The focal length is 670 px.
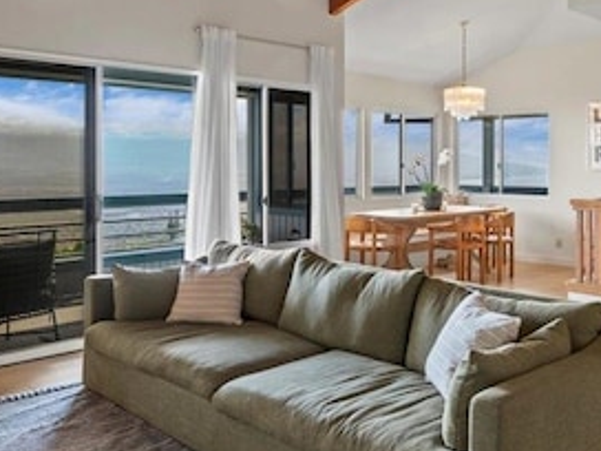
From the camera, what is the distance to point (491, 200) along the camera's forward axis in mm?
9173

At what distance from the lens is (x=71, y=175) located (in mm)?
4924

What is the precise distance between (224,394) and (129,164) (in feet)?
9.28

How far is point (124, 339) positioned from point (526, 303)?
2040mm

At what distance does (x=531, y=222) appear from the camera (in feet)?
28.7

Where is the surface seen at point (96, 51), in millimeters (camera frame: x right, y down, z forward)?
(-1460, -1259, 4836)

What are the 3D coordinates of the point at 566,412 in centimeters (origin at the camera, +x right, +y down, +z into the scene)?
(87, 60, 220)

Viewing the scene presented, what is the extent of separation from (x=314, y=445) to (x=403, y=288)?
92cm

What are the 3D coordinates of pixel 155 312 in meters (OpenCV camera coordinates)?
(-0.81, 0.48, 3.91)

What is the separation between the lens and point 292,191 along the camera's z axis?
20.6 ft

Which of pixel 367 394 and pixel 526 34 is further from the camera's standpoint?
pixel 526 34

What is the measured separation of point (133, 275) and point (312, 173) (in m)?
2.73

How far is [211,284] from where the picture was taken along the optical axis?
382 cm

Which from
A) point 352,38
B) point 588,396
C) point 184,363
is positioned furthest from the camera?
point 352,38

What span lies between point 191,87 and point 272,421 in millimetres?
3508

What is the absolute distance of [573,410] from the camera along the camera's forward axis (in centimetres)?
223

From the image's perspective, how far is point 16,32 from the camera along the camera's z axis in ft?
14.7

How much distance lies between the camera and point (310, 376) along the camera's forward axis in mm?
2852

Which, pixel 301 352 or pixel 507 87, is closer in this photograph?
pixel 301 352

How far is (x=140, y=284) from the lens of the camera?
12.8ft

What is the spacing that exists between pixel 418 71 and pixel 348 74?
106cm

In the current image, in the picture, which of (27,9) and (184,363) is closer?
(184,363)

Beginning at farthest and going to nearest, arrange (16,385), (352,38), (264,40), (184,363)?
(352,38) → (264,40) → (16,385) → (184,363)
